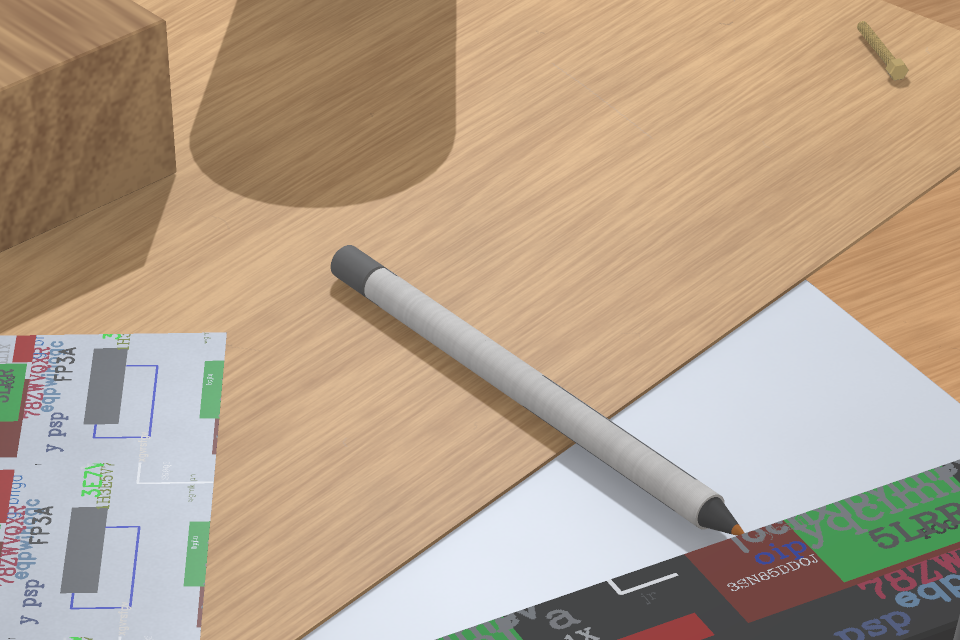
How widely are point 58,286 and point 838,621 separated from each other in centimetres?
24.7

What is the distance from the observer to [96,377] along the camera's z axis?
2.783 feet

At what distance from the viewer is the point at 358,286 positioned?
870mm

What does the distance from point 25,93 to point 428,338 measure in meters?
0.113

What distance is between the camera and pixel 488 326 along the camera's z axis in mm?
863

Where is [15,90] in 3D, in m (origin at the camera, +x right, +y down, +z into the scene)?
(-0.109, -0.054, 0.872)

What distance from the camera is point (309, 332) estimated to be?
0.862 m

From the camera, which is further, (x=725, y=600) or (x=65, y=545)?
(x=65, y=545)

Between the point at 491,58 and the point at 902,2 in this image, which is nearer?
the point at 491,58

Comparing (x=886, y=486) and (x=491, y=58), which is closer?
(x=886, y=486)

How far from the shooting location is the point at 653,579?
0.722 meters

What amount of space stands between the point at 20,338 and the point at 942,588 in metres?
0.247

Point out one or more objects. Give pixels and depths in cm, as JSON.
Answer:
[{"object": "bolt", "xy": [887, 57], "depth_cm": 95.5}]

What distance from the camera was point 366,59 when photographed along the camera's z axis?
0.965m

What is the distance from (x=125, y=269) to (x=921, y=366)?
1.244 metres

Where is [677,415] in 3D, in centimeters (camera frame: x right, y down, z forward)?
(4.4, 2.1, 83.5)

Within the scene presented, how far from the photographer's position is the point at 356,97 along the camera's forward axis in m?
0.949

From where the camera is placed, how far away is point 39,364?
33.57 inches
